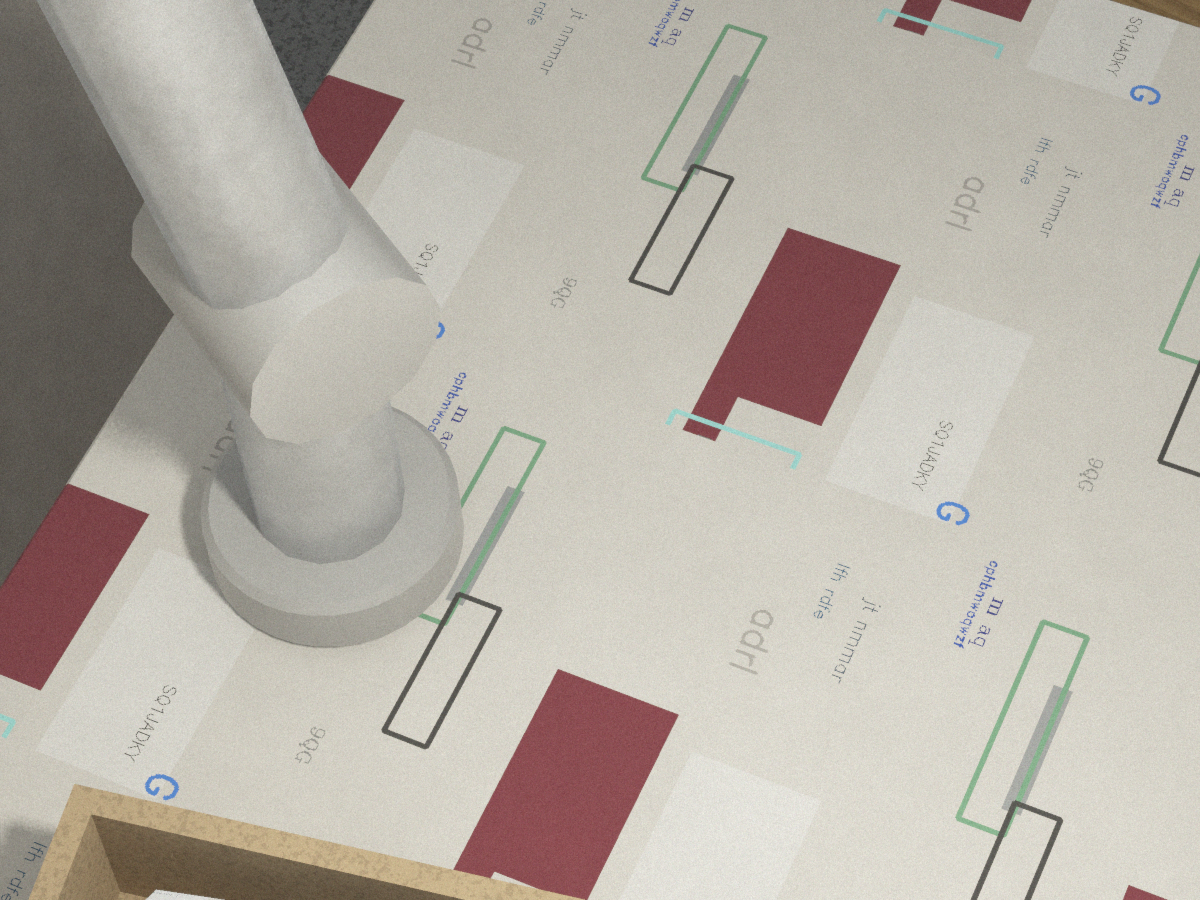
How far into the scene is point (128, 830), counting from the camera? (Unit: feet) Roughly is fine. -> 4 ft
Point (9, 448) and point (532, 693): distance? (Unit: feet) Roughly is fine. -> 2 ft
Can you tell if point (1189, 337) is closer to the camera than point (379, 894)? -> No
